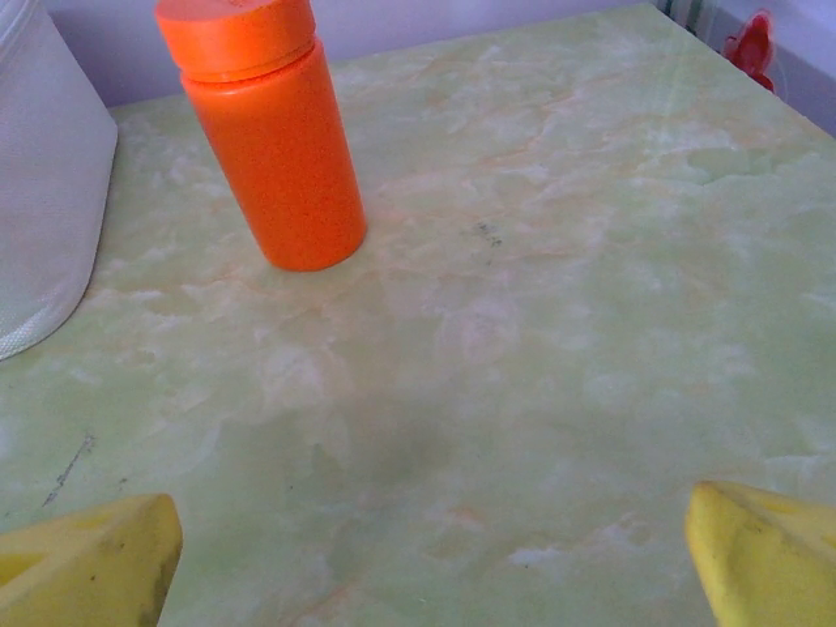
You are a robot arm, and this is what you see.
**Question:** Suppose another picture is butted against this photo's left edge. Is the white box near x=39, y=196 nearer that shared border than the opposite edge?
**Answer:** Yes.

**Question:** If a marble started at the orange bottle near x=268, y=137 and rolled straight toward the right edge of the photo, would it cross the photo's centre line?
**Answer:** Yes.

